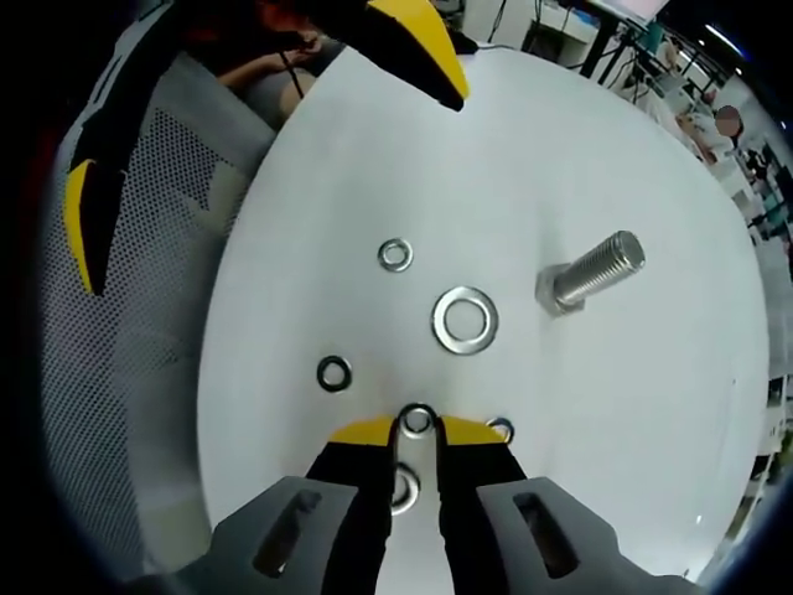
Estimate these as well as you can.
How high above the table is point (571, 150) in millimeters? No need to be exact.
0 millimeters
